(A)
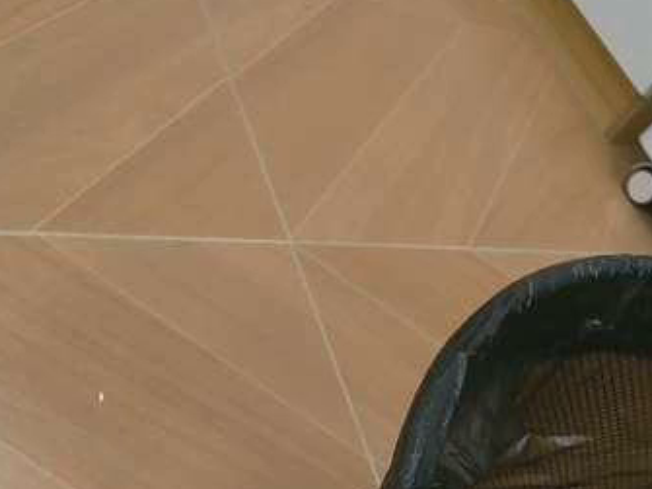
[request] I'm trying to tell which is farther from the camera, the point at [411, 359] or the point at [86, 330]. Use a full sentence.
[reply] Measured from the camera, the farther of the point at [411, 359] and the point at [86, 330] is the point at [411, 359].
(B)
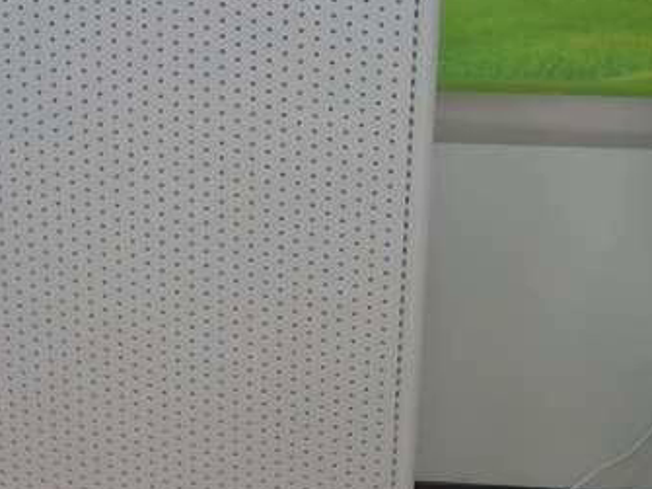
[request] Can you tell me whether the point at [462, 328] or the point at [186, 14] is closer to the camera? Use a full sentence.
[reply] Comparing the point at [462, 328] with the point at [186, 14], the nearer to the camera is the point at [186, 14].
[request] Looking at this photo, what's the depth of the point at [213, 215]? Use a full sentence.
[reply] Along the camera's viewing axis, the point at [213, 215] is 0.869 m out.
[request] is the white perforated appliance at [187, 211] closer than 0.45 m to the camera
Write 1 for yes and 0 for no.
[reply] 0
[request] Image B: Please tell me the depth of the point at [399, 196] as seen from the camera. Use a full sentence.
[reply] The distance from the camera to the point at [399, 196] is 0.848 m.
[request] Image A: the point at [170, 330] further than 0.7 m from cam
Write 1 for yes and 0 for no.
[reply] 0
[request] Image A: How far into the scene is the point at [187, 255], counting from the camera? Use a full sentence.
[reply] The camera sees the point at [187, 255] at a depth of 0.596 m.
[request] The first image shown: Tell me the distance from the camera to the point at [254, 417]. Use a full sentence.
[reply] From where the picture was taken, the point at [254, 417] is about 0.525 m away.
